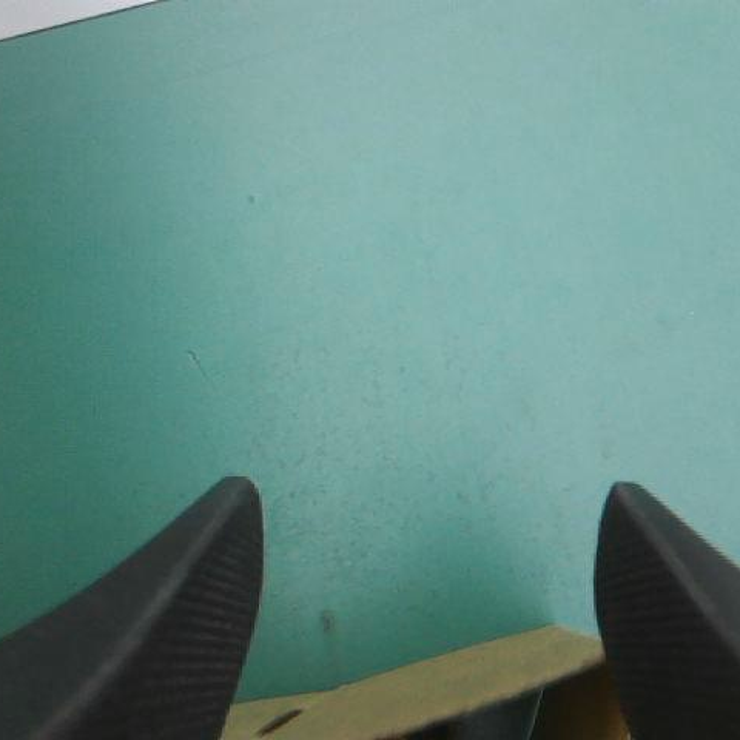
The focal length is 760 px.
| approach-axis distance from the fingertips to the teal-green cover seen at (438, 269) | 276 millimeters. |
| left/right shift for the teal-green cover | 7 millimeters to the right. |
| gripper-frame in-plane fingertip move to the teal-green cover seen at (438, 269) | 7 millimeters to the right; 34 millimeters down. |
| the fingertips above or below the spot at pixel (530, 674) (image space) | Above. |
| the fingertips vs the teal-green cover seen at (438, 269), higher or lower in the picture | Lower. |
